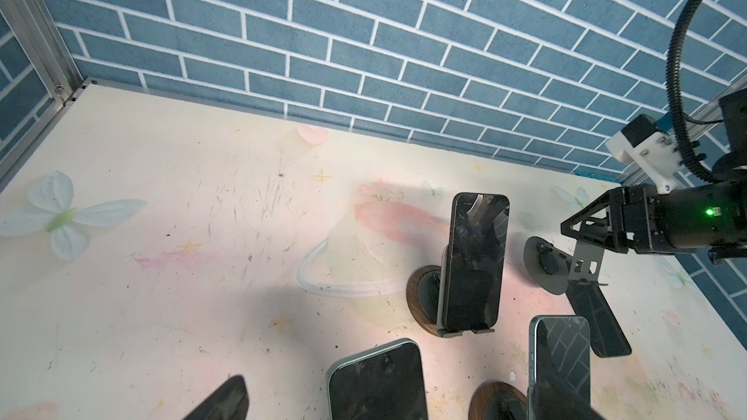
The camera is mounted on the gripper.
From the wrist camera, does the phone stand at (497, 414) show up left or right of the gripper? Right.
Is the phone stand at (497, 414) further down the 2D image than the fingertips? Yes.
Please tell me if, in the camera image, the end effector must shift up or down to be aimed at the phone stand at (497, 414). Down.
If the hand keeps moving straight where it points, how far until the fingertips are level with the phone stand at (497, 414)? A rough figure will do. 0.14 metres.
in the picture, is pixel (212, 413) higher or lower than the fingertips Lower.
